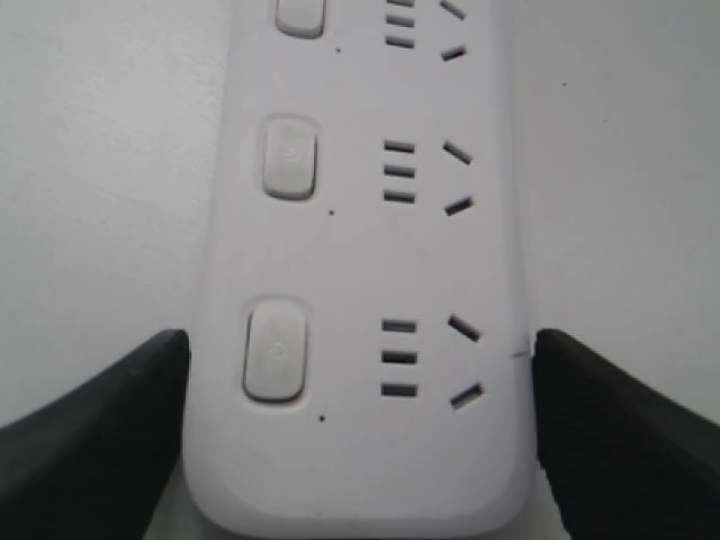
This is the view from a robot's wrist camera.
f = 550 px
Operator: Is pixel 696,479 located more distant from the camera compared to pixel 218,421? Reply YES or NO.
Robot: NO.
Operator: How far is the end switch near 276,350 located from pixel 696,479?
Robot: 0.070 m.
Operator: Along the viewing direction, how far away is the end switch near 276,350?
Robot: 0.108 m.
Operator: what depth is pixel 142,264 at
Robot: 0.132 m.
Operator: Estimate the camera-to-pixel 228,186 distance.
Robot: 0.118 m.
